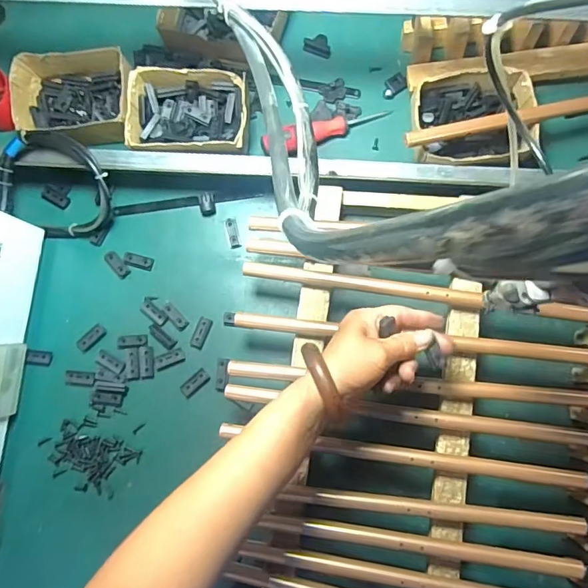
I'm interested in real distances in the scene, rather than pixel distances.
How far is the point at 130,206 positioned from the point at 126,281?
0.305 ft

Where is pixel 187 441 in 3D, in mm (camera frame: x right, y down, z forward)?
(-125, 174, 560)

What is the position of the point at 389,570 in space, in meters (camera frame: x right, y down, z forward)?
(0.098, 0.283, 0.479)

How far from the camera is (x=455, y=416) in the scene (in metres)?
0.471

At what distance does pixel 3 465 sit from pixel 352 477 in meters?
0.414

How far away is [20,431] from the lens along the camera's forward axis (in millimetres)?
584

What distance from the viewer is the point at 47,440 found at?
0.577 metres

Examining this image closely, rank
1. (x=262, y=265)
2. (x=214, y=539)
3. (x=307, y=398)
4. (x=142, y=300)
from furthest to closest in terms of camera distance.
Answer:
(x=142, y=300)
(x=262, y=265)
(x=307, y=398)
(x=214, y=539)

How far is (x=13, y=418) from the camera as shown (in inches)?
22.87

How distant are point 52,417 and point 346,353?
15.53 inches

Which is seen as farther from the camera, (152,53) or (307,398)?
(152,53)

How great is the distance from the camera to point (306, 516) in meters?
0.494

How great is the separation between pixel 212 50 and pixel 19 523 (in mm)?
620

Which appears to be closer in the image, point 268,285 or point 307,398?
point 307,398

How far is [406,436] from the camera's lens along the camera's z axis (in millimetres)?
549

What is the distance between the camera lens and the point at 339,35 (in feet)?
1.980

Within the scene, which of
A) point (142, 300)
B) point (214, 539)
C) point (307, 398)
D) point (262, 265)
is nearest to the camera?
point (214, 539)

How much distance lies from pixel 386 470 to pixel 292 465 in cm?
22.0

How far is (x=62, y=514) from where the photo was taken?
22.31 inches

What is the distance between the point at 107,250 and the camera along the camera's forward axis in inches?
23.49

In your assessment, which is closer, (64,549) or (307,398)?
(307,398)

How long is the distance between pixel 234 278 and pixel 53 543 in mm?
374

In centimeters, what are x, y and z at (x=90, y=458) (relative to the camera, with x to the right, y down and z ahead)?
(-23.9, 19.4, 56.8)
